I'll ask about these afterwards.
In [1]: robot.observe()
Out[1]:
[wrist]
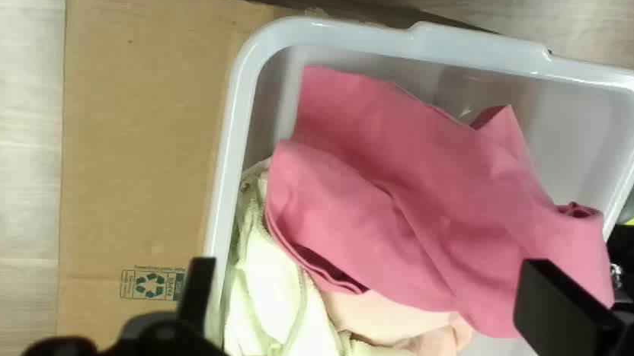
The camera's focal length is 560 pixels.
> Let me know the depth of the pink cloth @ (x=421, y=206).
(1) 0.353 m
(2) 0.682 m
(1)
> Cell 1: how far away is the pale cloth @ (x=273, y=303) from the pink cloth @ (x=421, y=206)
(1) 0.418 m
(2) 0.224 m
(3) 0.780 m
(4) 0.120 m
(4)
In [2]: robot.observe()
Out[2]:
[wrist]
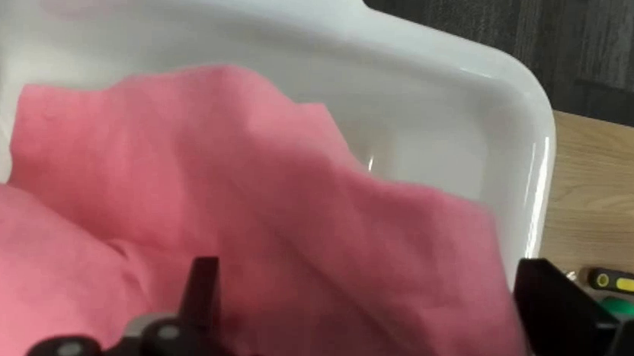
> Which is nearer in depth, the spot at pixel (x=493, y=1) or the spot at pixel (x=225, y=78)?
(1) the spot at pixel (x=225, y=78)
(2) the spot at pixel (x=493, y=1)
(1)
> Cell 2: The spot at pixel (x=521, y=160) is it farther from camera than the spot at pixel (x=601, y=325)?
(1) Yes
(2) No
(1)
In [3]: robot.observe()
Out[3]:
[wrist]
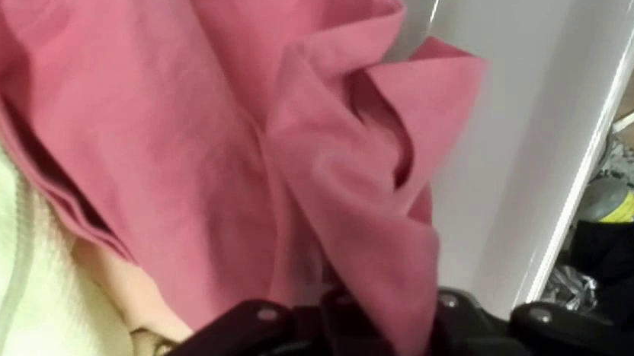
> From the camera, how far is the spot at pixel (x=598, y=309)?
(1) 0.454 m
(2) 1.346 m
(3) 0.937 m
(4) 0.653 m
(4)
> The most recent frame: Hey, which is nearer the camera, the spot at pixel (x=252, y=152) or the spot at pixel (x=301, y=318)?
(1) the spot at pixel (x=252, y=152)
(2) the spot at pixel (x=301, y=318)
(2)
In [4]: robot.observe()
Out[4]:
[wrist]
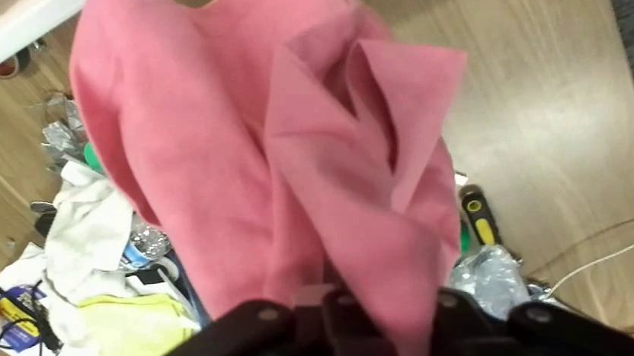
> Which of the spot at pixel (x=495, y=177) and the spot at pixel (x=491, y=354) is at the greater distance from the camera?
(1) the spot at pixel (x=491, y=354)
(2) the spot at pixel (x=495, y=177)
(2)
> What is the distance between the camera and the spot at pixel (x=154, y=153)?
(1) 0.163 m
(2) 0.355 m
(1)
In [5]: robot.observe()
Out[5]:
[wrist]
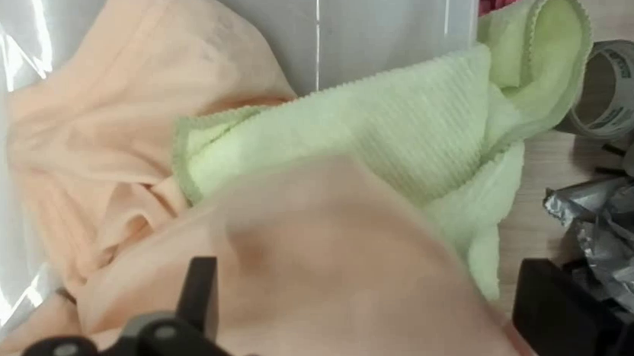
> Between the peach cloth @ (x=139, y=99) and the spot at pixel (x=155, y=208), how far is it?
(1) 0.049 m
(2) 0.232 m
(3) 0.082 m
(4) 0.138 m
(1)
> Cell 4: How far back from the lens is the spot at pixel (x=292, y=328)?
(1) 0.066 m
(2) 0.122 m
(2)
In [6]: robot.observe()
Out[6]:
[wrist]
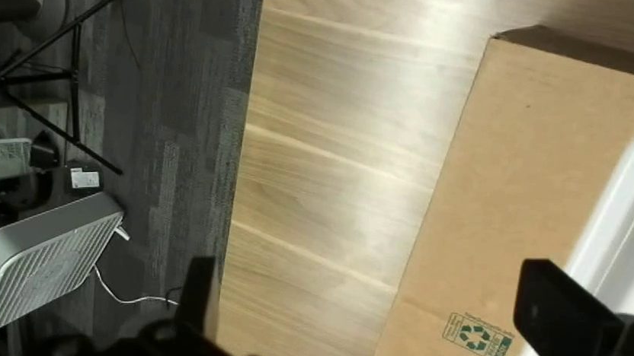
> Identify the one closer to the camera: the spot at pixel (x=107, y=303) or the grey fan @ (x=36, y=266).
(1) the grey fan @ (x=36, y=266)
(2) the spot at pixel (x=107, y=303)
(1)
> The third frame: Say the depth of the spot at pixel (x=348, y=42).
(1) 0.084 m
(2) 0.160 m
(2)
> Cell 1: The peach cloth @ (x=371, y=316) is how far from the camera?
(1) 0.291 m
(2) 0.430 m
(2)
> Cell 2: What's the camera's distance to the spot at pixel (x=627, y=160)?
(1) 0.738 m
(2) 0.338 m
(1)
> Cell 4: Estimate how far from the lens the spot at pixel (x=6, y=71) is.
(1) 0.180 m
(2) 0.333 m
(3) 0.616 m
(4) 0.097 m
(3)
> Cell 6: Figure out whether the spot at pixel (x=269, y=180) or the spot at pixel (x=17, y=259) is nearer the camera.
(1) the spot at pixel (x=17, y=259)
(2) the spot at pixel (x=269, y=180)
(2)
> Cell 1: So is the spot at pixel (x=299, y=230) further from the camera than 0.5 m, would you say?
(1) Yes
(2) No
(2)
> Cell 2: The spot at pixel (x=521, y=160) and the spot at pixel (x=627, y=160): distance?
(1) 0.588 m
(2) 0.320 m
(1)
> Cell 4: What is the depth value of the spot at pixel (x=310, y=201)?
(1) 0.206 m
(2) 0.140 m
(2)
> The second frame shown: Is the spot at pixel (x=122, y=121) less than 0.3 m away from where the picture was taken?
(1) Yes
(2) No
(1)
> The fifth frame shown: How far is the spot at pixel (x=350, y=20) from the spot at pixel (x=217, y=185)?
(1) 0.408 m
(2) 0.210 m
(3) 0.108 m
(3)
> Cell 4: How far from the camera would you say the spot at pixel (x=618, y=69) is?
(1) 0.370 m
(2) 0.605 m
(2)
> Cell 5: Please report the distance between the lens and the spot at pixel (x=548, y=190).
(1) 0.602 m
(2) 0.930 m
(1)
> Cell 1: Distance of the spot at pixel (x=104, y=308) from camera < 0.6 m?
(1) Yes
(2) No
(1)
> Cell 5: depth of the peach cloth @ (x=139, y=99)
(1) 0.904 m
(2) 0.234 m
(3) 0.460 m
(2)
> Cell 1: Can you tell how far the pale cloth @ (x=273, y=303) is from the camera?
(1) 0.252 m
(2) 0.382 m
(2)
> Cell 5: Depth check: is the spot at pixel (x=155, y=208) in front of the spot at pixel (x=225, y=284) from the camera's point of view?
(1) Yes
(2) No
(2)
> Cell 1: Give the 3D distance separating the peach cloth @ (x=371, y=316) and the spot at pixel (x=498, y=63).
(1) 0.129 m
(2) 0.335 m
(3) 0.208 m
(3)
